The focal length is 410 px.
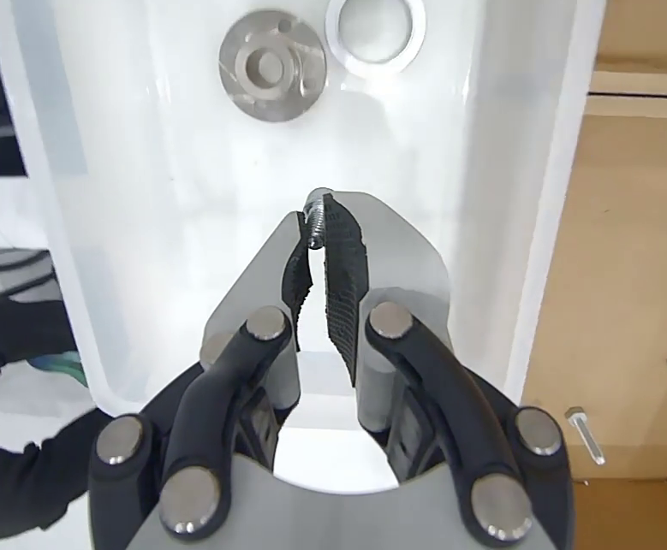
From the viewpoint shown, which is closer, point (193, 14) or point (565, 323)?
point (193, 14)

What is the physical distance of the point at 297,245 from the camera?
0.114 meters

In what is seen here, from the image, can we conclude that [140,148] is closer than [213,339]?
No

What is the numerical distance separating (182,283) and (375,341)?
224 millimetres

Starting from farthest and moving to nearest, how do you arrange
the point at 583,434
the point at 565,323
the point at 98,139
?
the point at 583,434 → the point at 565,323 → the point at 98,139

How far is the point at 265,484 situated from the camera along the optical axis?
6.6 cm

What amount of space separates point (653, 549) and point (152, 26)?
0.486 meters

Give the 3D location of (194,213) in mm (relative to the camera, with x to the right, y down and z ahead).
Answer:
(-89, -38, 258)

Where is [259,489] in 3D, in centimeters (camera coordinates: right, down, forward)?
(-1.1, 3.2, 6.5)

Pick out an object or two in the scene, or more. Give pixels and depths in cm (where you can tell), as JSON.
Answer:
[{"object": "bolt", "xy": [312, 209]}, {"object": "tray", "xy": [123, 127], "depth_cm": 21.3}, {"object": "flanged disc", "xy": [270, 65], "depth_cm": 19.3}]

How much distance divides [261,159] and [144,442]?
0.188 metres

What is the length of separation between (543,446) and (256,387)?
0.173 feet

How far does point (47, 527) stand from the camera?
31.78 inches

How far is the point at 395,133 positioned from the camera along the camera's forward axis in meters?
0.221

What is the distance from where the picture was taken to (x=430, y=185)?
9.22 inches

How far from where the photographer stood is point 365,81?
0.209 metres

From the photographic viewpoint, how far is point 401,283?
9.9 cm

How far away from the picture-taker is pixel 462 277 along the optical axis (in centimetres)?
25.2
